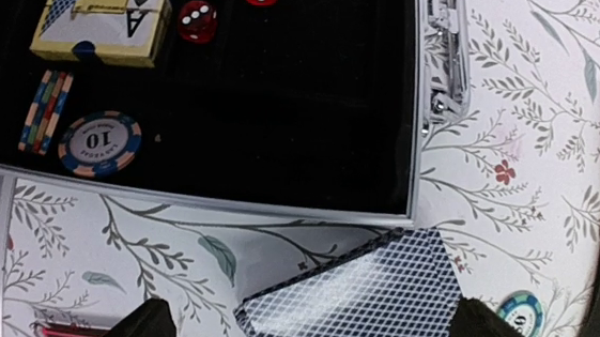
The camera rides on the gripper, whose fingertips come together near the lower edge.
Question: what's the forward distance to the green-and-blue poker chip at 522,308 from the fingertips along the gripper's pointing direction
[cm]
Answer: Approx. 5 cm.

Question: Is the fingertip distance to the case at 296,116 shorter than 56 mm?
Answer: no

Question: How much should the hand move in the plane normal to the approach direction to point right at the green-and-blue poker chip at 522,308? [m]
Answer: Move 0.12 m to the right and 0.08 m down.

